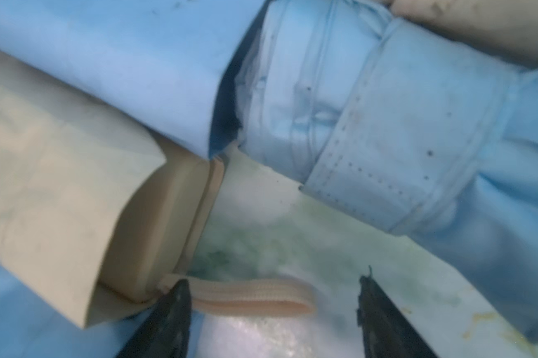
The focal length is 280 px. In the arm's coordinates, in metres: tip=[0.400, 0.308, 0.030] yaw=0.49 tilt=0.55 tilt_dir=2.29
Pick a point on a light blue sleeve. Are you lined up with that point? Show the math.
Light blue sleeve: pixel (118, 3)
Going straight down, the gripper lands at: (271, 277)
Offset right in the picture ≈ -0.039 m
Offset up in the picture ≈ 0.084 m
Picture right, in the arm's axes = (cos(yaw), sin(yaw)) = (cos(0.49), sin(0.49)) = (0.882, 0.471)
Picture up, in the arm's axes = (-sin(yaw), cos(yaw)) = (-0.471, 0.882)
Move = offset right × picture right + offset up × picture up = -0.039 × (0.882, 0.471) + 0.084 × (-0.471, 0.882) = (-0.074, 0.056) m
Target = tip + move = (0.400, 0.308) + (-0.074, 0.056) = (0.326, 0.364) m
Distance to move = √((-0.074)² + 0.056²) = 0.093 m
Lined up (within 0.02 m)? 0.093 ≥ 0.02, so no
